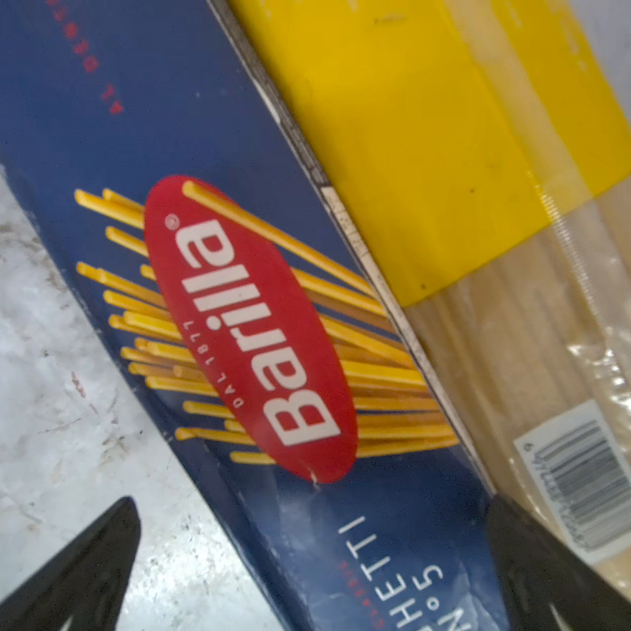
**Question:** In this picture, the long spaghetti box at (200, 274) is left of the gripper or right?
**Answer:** Left.

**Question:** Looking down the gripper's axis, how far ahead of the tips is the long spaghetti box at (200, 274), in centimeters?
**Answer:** 2.0 centimeters.

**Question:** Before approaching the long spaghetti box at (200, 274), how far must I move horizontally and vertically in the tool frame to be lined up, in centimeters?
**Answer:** Left 2.6 centimeters and up 5.6 centimeters.

